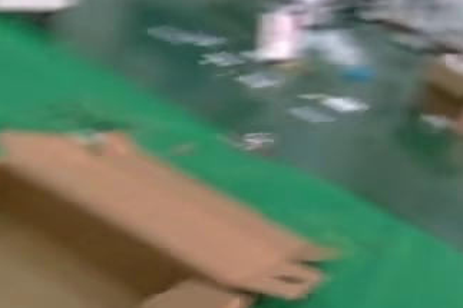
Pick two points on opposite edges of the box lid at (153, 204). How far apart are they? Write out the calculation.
Real size ≈ 32.9 cm
Opposite edges: (18, 132), (311, 288)
Apparent size = sqrt((311 - 18)^2 + (288 - 132)^2) = 332 px
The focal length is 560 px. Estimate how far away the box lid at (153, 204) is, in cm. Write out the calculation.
Depth = focal length * real size / apparent size = 560 * 32.9 / 332 = 55.5 cm
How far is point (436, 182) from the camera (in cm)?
323.9
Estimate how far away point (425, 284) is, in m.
0.66
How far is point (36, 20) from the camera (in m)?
3.21
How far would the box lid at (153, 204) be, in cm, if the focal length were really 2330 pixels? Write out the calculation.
Depth = focal length * real size / apparent size = 2330 * 32.9 / 332 = 230.9 cm
